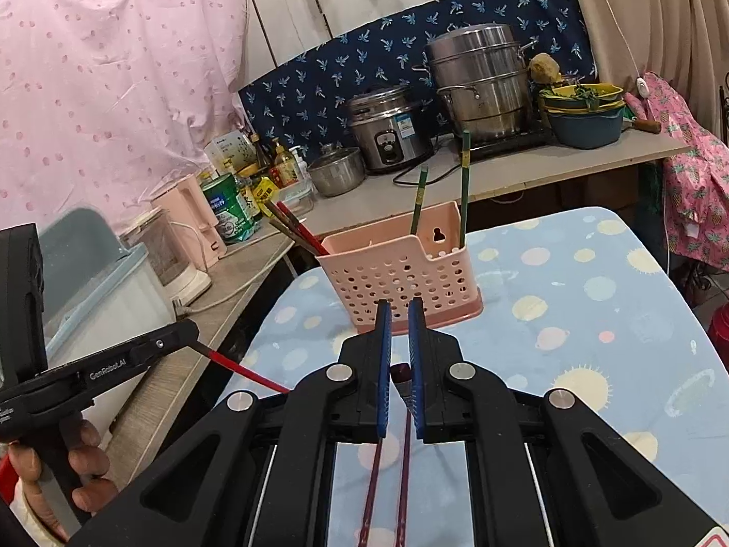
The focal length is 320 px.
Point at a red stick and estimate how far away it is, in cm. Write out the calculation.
Position in the image: (302, 230)
Endpoints: (276, 202), (325, 254)
Size in the image = √((325 − 276)² + (254 − 202)²) = 71 px
Real size ≈ 9.0 cm
Distance from the camera = focal length × real size ÷ size in the image = 320 × 9.0 ÷ 71 = 40.6 cm
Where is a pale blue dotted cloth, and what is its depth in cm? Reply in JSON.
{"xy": [583, 313], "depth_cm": 34.1}
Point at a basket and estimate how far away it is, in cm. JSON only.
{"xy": [374, 262], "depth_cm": 38.5}
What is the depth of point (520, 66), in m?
0.761
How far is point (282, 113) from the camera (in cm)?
124.5
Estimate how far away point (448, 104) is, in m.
0.858
